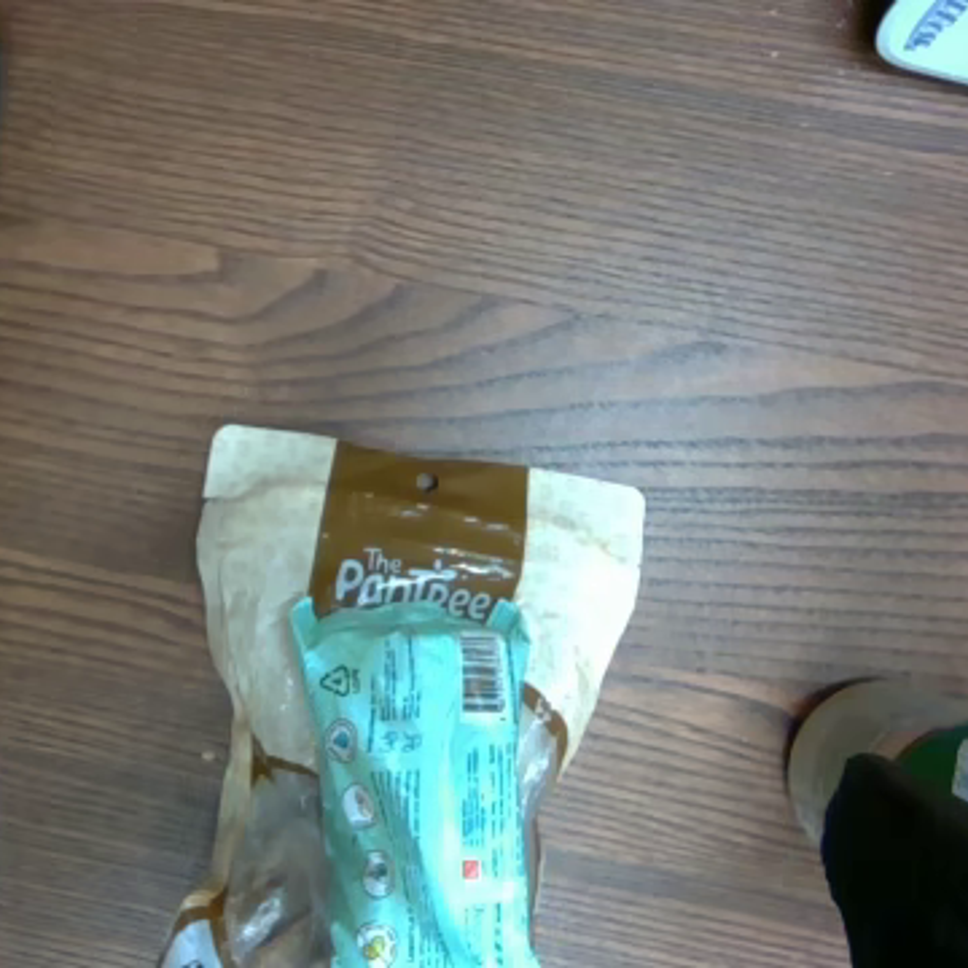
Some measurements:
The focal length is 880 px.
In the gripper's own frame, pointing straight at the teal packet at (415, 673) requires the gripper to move down.
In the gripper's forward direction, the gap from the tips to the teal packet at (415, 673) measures 14.3 cm.
